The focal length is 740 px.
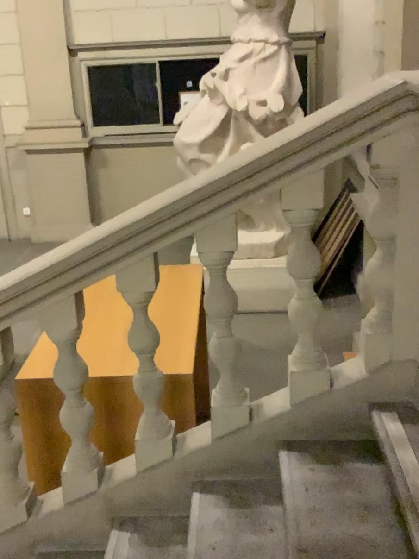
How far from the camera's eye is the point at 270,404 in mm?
2564

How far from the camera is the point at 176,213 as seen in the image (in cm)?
230

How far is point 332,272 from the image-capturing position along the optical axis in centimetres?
241

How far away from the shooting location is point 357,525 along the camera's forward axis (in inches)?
81.5

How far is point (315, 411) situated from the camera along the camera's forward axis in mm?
2497

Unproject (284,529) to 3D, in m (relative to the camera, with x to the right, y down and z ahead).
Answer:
(0.21, 0.70, 2.09)

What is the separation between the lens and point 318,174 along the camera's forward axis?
227 centimetres

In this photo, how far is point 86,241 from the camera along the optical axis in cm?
242

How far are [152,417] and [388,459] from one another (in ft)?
2.81

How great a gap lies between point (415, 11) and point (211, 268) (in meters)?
3.00

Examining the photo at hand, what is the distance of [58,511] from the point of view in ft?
8.84

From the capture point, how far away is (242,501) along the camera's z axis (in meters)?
2.47

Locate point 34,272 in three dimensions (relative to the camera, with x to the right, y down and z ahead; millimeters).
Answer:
(-575, -24, 2420)

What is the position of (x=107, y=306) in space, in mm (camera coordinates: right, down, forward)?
(-500, 133, 3608)

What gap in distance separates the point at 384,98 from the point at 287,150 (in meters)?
0.32

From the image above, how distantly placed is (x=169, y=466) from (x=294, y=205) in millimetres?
1013
